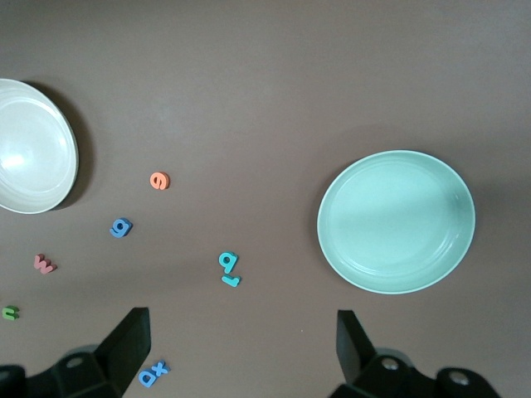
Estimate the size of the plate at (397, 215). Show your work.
Actual size ~ 19.7 cm
Edges: (318, 230), (474, 213)
Apparent size = sqrt((474 - 318)**2 + (230 - 213)**2) = 157 px
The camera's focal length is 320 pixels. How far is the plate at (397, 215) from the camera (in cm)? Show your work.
Distance from the camera = focal length * actual size / apparent size = 320 * 19.7 / 157 = 40.2 cm
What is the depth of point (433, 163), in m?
0.398
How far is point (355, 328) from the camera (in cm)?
12.7
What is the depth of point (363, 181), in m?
0.430
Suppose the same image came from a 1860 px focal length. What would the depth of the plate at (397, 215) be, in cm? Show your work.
Distance from the camera = focal length * actual size / apparent size = 1860 * 19.7 / 157 = 233.4 cm
